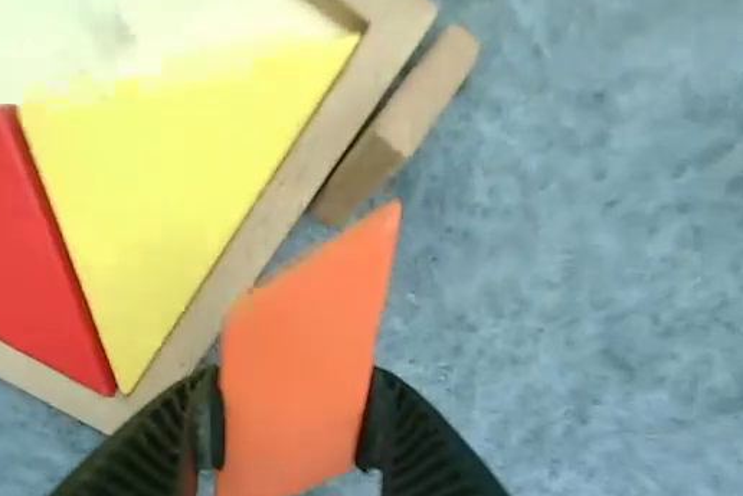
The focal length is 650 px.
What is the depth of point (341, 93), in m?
0.126
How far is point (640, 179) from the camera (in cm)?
14.0
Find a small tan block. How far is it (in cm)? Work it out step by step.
Pixel: (401, 120)
Edges: (329, 222), (470, 33)
Apparent span = sqrt((470 - 329)^2 + (222 - 33)^2) = 236 px
Actual span: about 4.6 cm
Depth = focal length * actual span / apparent span = 650 * 4.6 / 236 = 12.7 cm
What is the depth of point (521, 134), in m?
0.136
